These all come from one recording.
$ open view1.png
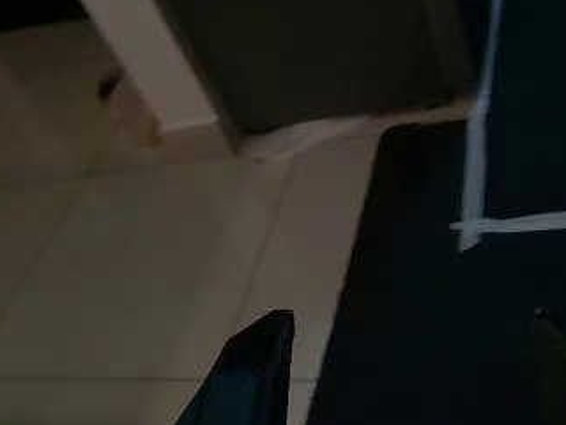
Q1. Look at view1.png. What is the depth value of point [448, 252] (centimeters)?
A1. 104.8 cm

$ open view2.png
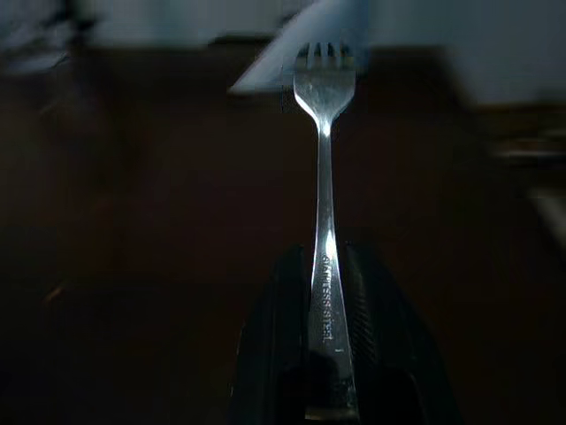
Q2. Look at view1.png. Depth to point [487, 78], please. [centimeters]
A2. 130.8 cm

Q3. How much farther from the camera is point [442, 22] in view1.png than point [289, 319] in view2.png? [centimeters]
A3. 111.4 cm

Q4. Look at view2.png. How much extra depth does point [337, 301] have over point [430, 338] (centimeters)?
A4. 2.5 cm

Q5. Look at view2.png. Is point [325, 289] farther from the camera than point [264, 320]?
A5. Yes

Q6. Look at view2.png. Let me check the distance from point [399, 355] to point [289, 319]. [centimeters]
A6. 2.2 cm

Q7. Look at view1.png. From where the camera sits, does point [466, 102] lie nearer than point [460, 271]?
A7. No

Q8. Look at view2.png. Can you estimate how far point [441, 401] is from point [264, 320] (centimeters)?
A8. 3.5 cm

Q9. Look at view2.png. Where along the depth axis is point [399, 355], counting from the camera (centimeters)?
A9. 6.8 cm

